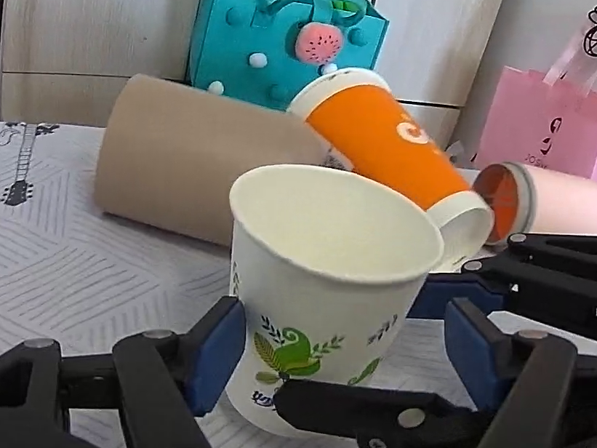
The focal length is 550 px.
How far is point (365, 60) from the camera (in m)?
0.884
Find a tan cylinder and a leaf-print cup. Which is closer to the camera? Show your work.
Tan cylinder: pixel (174, 151), depth ≈ 24.5 cm
Leaf-print cup: pixel (335, 253), depth ≈ 18.0 cm
Comparison: 18.0 < 24.5
Answer: leaf-print cup
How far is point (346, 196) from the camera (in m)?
0.186
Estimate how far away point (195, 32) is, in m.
0.863
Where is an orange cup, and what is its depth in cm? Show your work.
Location: (347, 105)
Endpoints: (319, 77), (480, 247)
Apparent size = √((480 − 319)² + (247 − 77)²) = 234 px
True size ≈ 15.1 cm
Distance from the camera = focal length × true size / apparent size = 550 × 15.1 / 234 = 35.5 cm
